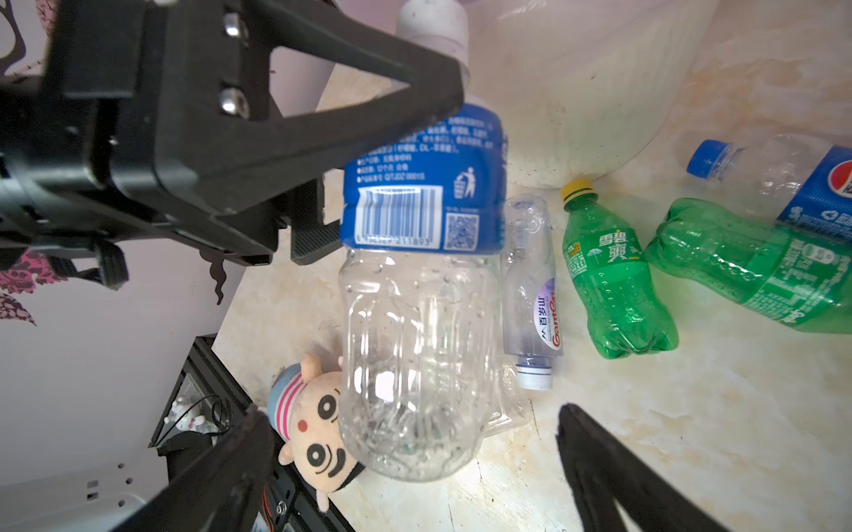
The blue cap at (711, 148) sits 262 millimeters from the camera.
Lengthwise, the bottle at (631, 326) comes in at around 160 millimeters.
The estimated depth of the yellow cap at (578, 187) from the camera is 304 millimeters.
